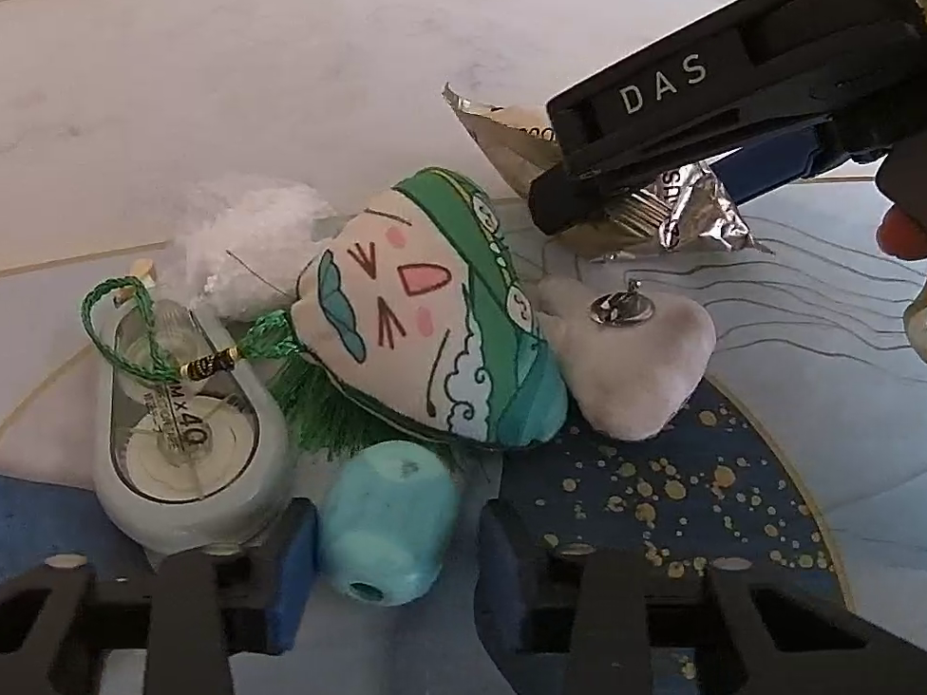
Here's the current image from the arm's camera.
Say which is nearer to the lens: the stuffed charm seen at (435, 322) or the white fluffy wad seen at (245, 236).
The stuffed charm

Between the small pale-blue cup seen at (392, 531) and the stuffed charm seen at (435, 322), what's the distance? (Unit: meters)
0.051 meters

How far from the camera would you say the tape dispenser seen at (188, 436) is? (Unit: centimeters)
16.7 centimeters

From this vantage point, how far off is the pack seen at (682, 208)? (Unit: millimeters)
213 millimeters

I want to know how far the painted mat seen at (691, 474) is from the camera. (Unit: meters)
0.180 meters

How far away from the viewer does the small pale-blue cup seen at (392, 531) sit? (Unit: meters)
0.133 meters

